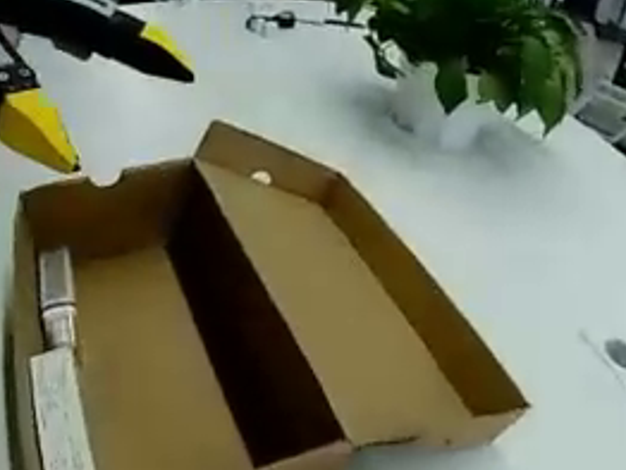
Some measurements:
The surface at (161, 25) is how far from the camera?
approx. 124.1cm
How far does the surface at (624, 361) lie from the point of view of this shot?
approx. 42.6cm
Could you estimate how far the potted green plant at (469, 36) is from the camera?
approx. 61.0cm
Let me check the distance from the potted green plant at (469, 36) to the surface at (8, 282).
approx. 60.4cm
Estimate the camera's range to the surface at (297, 87).
approx. 87.6cm
How far into the scene is the surface at (8, 282), counting from the camera?
approx. 40.1cm
